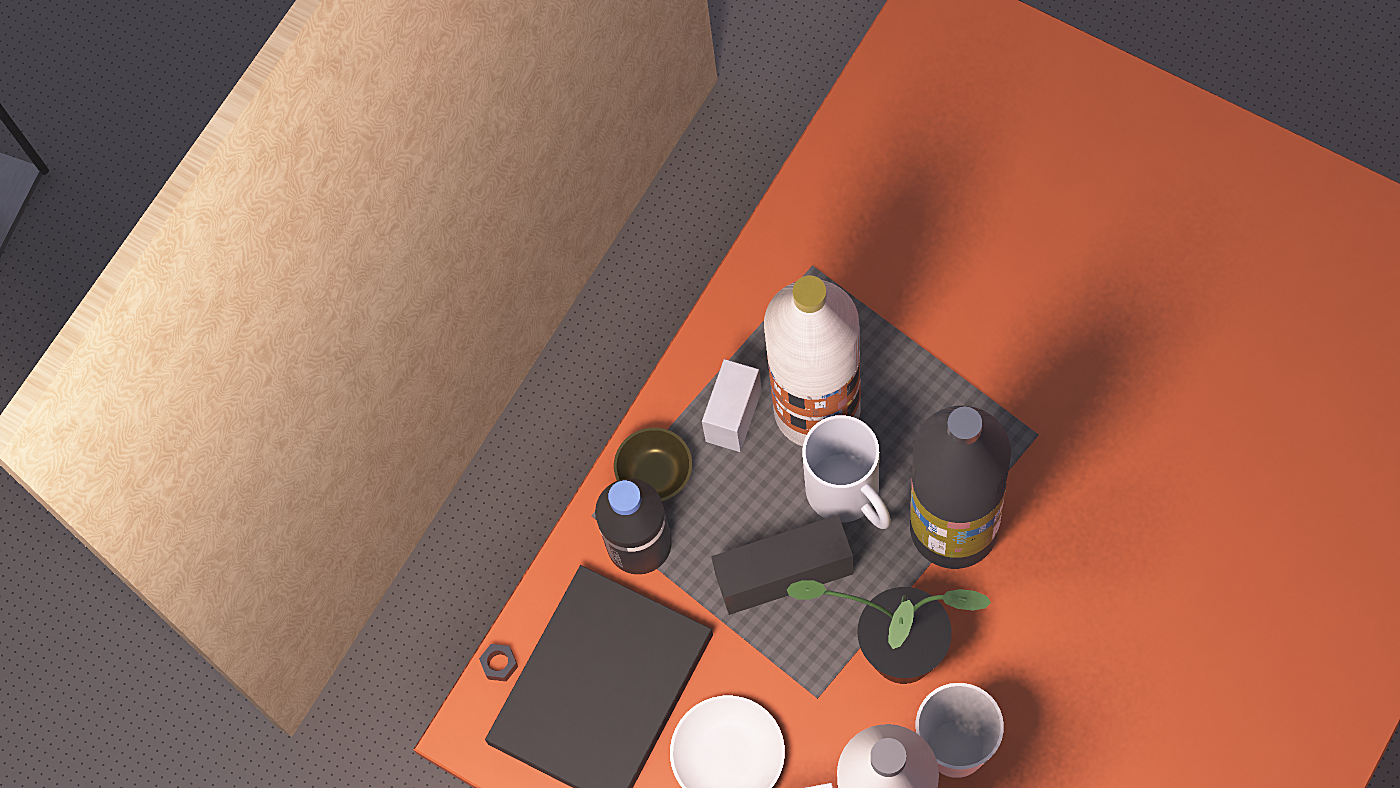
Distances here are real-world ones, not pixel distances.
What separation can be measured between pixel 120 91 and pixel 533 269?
735 mm

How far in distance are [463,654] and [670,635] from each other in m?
0.719

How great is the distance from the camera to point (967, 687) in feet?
7.571

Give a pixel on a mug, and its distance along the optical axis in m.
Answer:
(843, 471), 2.485 m

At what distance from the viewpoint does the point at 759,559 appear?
7.860ft

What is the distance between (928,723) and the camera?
7.719 feet

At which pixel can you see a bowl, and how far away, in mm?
[727, 745], 2401 mm

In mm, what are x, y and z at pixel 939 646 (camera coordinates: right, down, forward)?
(226, 238, 2343)

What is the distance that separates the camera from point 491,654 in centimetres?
244.0

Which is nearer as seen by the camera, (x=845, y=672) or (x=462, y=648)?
(x=845, y=672)

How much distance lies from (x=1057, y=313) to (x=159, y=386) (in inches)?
35.55

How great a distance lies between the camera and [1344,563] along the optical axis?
2426mm

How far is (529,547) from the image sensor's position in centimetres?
312.4

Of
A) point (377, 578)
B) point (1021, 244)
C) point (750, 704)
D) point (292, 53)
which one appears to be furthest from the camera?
point (377, 578)

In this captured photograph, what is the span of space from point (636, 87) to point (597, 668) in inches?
35.31

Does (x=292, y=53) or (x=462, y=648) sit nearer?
(x=292, y=53)

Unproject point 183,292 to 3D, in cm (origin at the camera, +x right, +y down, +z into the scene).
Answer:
(-45.6, -9.0, 219.6)

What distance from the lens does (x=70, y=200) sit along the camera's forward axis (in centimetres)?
333.2

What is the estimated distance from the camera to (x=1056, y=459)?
8.142 feet
